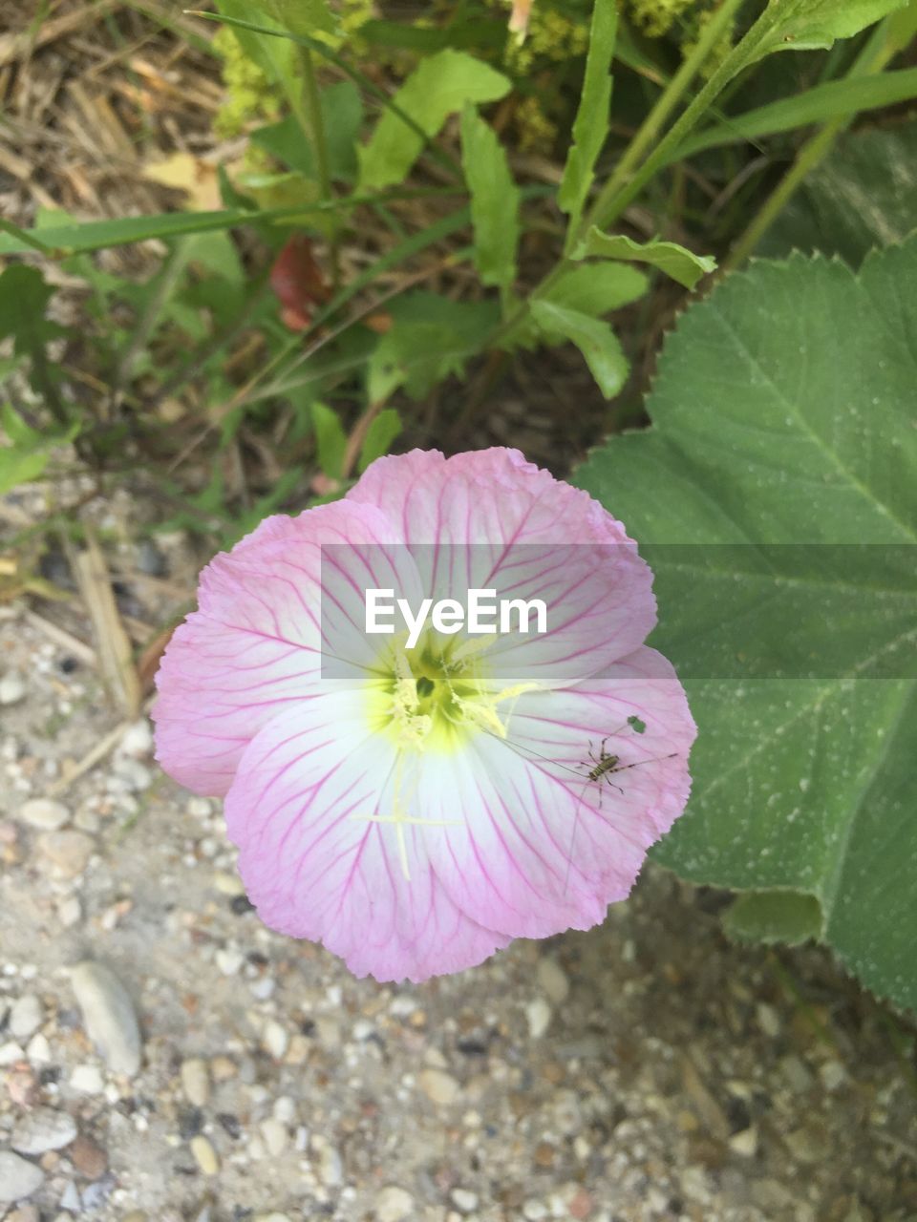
1. Say whether point column 453, row 323 sits closer to the lens than the flower petal @ column 519, row 554 does. True or false?
False.
2. Find the depth of point column 619, row 643. In centimeters, please. Just the number.
16.8
3. Find the distance between the pink flower @ column 433, row 724 and the camera. In centimeters, please. Just the number.
18.0
4. Checking: how far is point column 453, row 323 from point column 187, row 1004 (centimeters)? Just the number.
9.0
5. Would you say point column 187, row 1004 is behind point column 589, row 619, depth-wise, from the camera's view? True or false?
True.
6. How far is the small pebble @ column 108, row 1016 from me, looking through this camera (centimeters)? Just the number.
20.7
